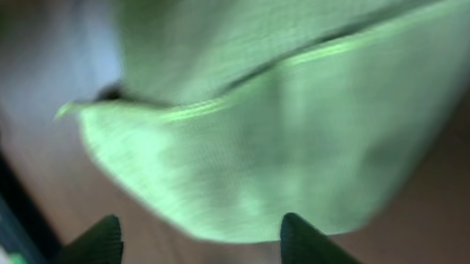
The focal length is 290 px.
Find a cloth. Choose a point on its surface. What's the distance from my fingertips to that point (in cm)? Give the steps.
Where the fingertips would meet: at (196, 237), depth ≈ 9.5 cm
Cloth: at (300, 69), depth ≈ 13.1 cm
Forward = object depth - fingertip depth = 13.1 - 9.5 = 3.6 cm
Right of the fingertips ≈ 4.7 cm
Down from the fingertips ≈ -6.2 cm
Straight-line distance = √(forward² + right² + down²) = √(3.6² + 4.7² + (-6.2)²) = 8.6 cm
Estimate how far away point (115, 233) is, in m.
0.09
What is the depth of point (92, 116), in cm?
18.7
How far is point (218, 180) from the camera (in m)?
0.17
